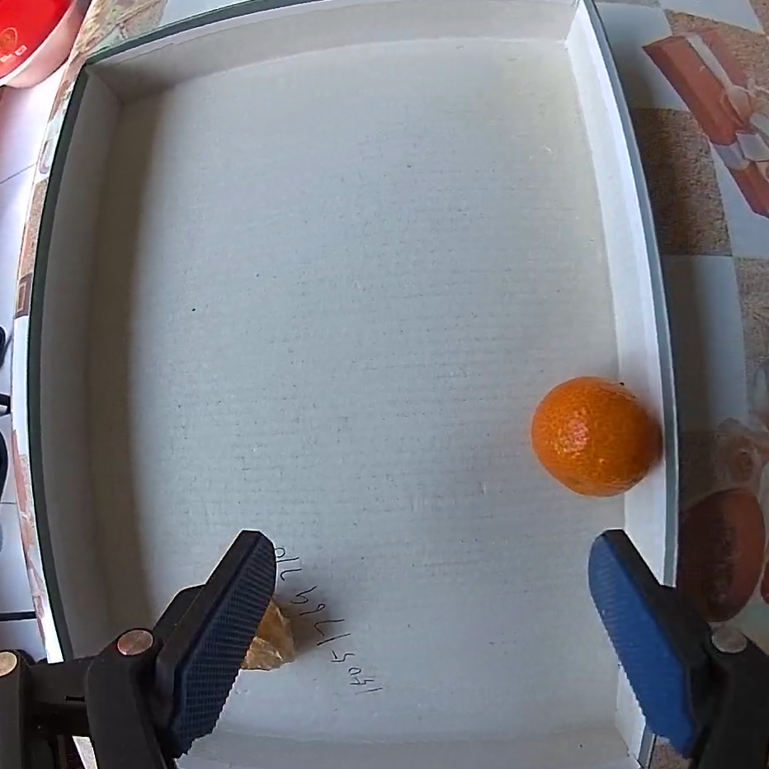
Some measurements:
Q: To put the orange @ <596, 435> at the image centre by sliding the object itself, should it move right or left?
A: left
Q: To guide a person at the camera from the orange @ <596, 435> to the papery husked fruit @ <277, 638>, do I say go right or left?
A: left
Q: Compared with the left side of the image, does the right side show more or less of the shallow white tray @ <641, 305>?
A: more
